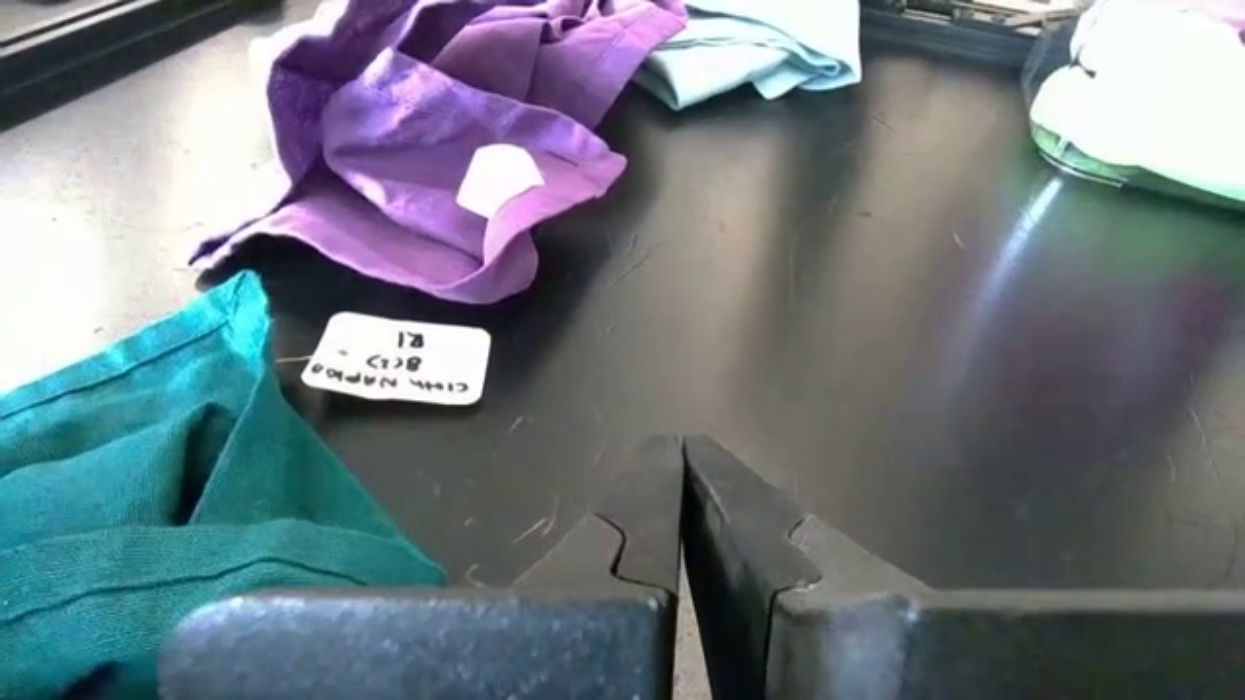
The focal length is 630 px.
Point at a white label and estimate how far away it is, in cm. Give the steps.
Pixel: (399, 364)
Endpoints: (315, 350), (485, 371)
Apparent size = sqrt((485 - 315)^2 + (371 - 350)^2) = 171 px
Physical size ≈ 5.0 cm
Distance from the camera = focal length * physical size / apparent size = 630 * 5.0 / 171 = 18.4 cm
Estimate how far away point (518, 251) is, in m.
0.20
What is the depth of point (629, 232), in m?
0.25
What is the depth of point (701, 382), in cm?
19.9
